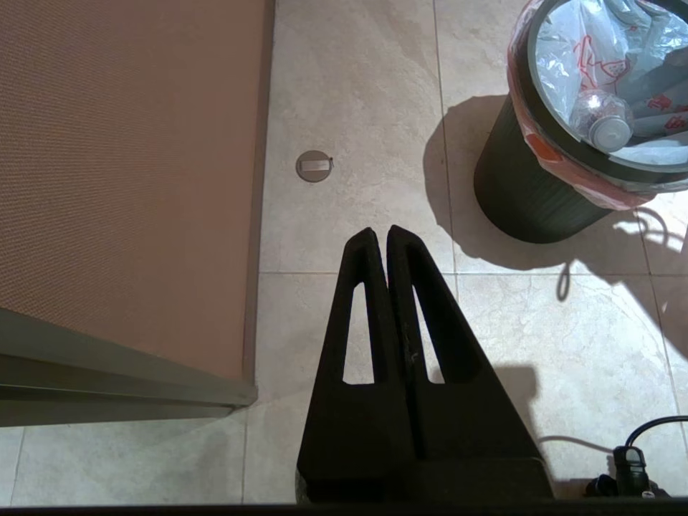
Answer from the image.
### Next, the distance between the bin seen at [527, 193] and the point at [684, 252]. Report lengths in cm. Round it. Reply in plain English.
Approximately 34cm.

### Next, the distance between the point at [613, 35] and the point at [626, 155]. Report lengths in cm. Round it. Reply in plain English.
Approximately 15cm.

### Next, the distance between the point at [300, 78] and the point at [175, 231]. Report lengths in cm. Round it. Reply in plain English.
Approximately 57cm.

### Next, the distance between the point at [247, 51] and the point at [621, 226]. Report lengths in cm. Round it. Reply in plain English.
Approximately 64cm.

